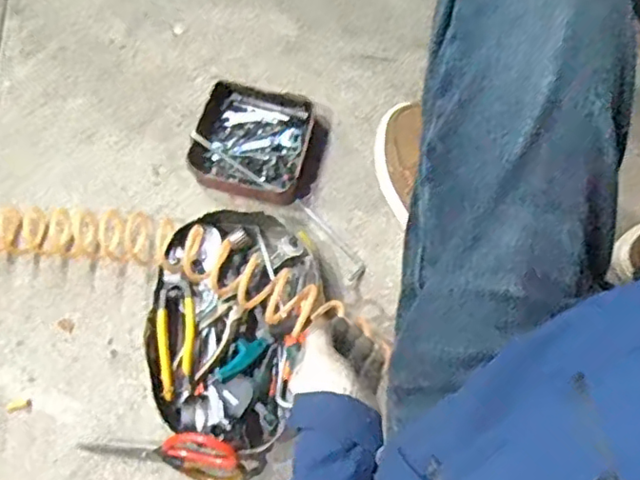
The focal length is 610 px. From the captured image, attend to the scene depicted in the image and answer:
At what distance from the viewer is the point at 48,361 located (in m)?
0.835

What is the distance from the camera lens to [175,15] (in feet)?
3.040

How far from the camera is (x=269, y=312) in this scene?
74.6 centimetres

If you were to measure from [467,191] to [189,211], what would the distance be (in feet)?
1.838

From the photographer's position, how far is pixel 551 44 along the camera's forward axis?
377mm

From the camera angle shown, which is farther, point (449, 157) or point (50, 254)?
point (50, 254)

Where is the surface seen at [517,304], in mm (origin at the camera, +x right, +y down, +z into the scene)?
(126, 41, 385)

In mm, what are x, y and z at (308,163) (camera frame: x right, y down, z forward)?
(-17, -112, 888)

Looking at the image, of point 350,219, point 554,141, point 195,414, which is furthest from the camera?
point 350,219

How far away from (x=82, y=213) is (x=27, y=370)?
22.7 centimetres

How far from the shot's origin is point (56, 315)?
0.845 m

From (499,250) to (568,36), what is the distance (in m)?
0.140

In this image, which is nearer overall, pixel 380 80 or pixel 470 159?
pixel 470 159

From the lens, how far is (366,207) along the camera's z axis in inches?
34.79

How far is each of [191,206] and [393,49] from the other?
0.392 metres

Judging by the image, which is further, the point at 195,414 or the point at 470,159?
the point at 195,414

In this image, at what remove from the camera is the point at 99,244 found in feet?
2.667

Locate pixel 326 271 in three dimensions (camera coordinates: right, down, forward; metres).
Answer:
(0.009, 0.045, 0.857)

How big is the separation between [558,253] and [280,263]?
491 millimetres

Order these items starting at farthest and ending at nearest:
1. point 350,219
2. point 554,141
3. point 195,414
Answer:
point 350,219 > point 195,414 > point 554,141

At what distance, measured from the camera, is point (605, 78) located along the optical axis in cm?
39.7

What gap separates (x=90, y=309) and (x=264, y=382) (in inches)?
10.63

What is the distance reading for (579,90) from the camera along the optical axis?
38.5cm
